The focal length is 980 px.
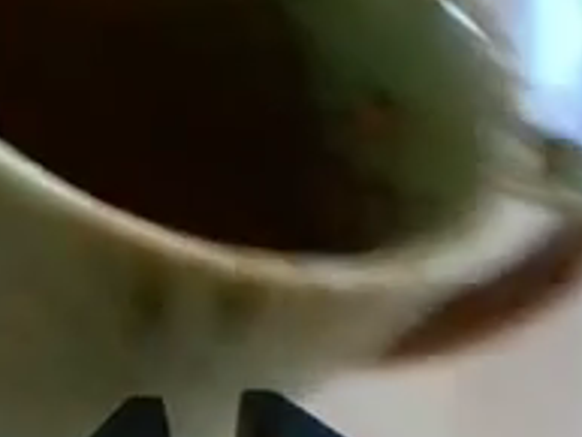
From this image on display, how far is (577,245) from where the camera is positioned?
0.542ft

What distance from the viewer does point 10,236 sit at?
0.330ft

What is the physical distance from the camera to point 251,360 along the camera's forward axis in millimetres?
116

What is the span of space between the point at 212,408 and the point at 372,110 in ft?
0.218

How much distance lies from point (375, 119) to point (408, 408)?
11.3cm

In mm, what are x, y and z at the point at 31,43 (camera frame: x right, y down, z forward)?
(-46, -31, 169)

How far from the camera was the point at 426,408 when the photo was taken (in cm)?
26.3

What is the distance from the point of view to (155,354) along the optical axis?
0.112 metres

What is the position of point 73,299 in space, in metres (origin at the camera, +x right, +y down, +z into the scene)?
(-0.024, 0.009, 0.106)

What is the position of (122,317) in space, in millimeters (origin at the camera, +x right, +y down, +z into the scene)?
(-19, 11, 107)

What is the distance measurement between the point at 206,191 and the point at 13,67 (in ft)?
0.140

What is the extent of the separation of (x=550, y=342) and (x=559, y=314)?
0.044ft

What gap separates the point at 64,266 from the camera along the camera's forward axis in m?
0.102

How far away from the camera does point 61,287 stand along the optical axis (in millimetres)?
104

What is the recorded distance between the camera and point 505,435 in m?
0.273

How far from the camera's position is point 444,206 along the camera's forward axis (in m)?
0.149
